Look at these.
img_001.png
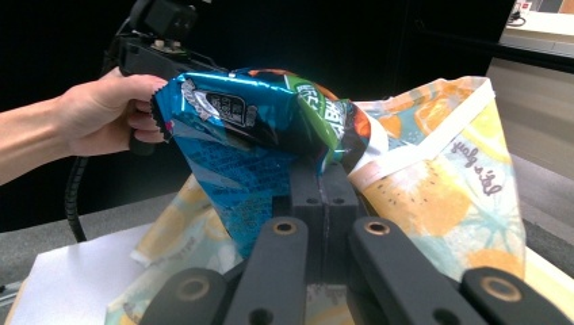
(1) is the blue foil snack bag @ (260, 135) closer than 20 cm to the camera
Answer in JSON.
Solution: {"answer": true}
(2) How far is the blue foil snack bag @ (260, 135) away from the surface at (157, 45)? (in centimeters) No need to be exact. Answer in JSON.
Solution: {"answer_cm": 21}
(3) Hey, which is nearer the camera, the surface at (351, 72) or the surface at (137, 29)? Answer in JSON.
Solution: {"answer": "surface at (137, 29)"}
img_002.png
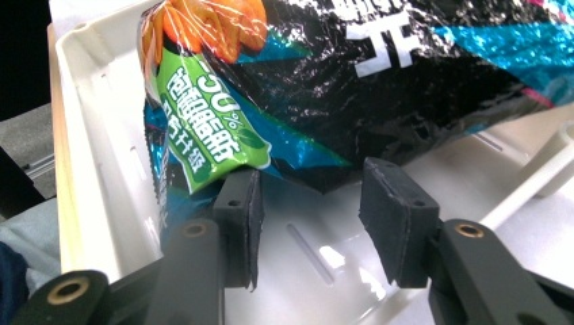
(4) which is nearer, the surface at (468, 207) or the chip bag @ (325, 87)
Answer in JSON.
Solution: {"answer": "chip bag @ (325, 87)"}
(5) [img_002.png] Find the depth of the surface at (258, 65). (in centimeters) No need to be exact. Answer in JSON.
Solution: {"answer_cm": 9}
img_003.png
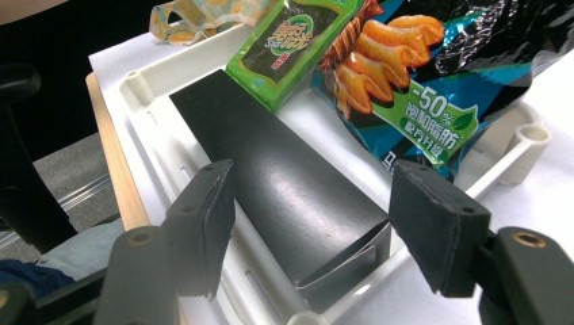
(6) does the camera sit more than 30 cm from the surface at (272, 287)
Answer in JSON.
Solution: {"answer": false}
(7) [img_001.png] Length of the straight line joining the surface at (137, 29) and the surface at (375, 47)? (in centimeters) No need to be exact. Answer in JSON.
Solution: {"answer_cm": 123}
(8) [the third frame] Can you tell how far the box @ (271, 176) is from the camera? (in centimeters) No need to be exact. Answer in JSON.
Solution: {"answer_cm": 15}
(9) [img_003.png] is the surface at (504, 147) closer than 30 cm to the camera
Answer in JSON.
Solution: {"answer": true}
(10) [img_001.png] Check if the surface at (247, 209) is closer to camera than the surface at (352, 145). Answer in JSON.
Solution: {"answer": false}
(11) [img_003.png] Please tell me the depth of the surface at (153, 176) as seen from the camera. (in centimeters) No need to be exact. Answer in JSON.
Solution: {"answer_cm": 25}
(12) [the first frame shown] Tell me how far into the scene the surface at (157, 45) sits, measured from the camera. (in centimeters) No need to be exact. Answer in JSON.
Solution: {"answer_cm": 26}
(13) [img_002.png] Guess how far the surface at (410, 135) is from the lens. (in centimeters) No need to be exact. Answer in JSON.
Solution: {"answer_cm": 10}
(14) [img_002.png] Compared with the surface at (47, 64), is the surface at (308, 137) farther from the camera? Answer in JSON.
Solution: {"answer": false}
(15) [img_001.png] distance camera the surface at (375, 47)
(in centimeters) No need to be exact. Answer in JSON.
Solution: {"answer_cm": 129}
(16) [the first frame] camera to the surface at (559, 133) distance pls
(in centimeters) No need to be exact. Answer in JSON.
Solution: {"answer_cm": 111}
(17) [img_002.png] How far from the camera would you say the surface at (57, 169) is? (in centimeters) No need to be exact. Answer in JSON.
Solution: {"answer_cm": 23}
